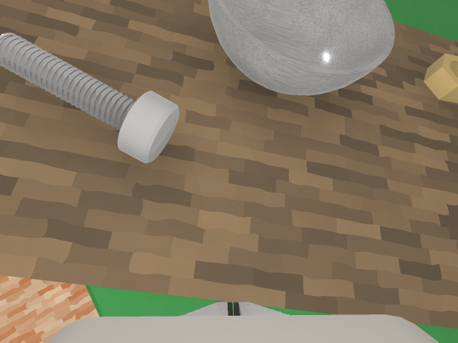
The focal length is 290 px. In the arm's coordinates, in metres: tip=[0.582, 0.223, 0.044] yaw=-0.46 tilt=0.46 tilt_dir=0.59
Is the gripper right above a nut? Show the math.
Nut: at (443, 78)
Spot straight below the gripper: (215, 307)
Error right in the image ≈ 0.208 m
Error up in the image ≈ 0.187 m
Image right, in the arm's axes = (cos(yaw), sin(yaw)) = (cos(-0.46), sin(-0.46)) = (0.896, -0.444)
Image up, in the arm's axes = (-sin(yaw), cos(yaw)) = (0.444, 0.896)
Move = error right × image right + error up × image up = 0.208 × (0.896, -0.444) + 0.187 × (0.444, 0.896) = (0.269, 0.075) m
Target = tip + move = (0.582, 0.223) + (0.269, 0.075) = (0.851, 0.298) m
Length of the move = √(0.269² + 0.075²) = 0.279 m
Lined up (within 0.02 m)? 0.279 ≥ 0.02, so no
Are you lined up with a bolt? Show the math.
Bolt: at (95, 98)
Spot straight below the gripper: (215, 307)
Error right in the image ≈ -0.073 m
Error up in the image ≈ 0.104 m
Image right, in the arm's axes = (cos(yaw), sin(yaw)) = (cos(-0.46), sin(-0.46)) = (0.896, -0.444)
Image up, in the arm's axes = (-sin(yaw), cos(yaw)) = (0.444, 0.896)
Move = error right × image right + error up × image up = -0.073 × (0.896, -0.444) + 0.104 × (0.444, 0.896) = (-0.019, 0.126) m
Target = tip + move = (0.582, 0.223) + (-0.019, 0.126) = (0.563, 0.349) m
Length of the move = √((-0.019)² + 0.126²) = 0.127 m
Lined up (within 0.02 m)? 0.127 ≥ 0.02, so no
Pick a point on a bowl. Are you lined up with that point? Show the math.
Bowl: at (304, 40)
Spot straight below the gripper: (215, 307)
Error right in the image ≈ 0.075 m
Error up in the image ≈ 0.208 m
Image right, in the arm's axes = (cos(yaw), sin(yaw)) = (cos(-0.46), sin(-0.46)) = (0.896, -0.444)
Image up, in the arm's axes = (-sin(yaw), cos(yaw)) = (0.444, 0.896)
Move = error right × image right + error up × image up = 0.075 × (0.896, -0.444) + 0.208 × (0.444, 0.896) = (0.160, 0.153) m
Target = tip + move = (0.582, 0.223) + (0.160, 0.153) = (0.742, 0.376) m
Length of the move = √(0.160² + 0.153²) = 0.221 m
Lined up (within 0.02 m)? 0.221 ≥ 0.02, so no
